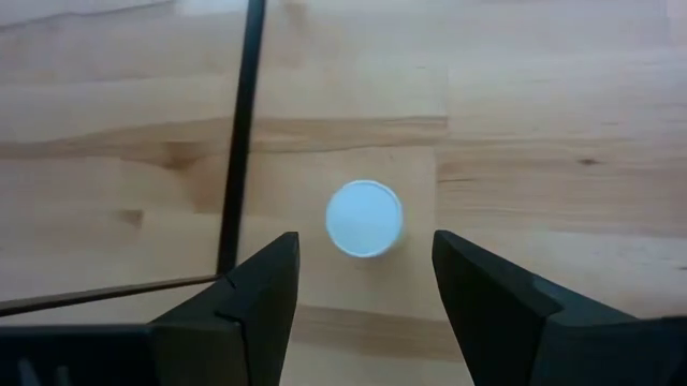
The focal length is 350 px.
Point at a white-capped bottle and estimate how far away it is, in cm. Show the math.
Position in the image: (365, 218)
Edges: (325, 218), (403, 218)
Size in the image = 403 - 325 = 78 px
Real size ≈ 2.6 cm
Depth = focal length * real size / size in the image = 350 * 2.6 / 78 = 11.7 cm
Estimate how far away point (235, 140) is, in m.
0.21
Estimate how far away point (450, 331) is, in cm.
16.2
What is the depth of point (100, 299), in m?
0.22
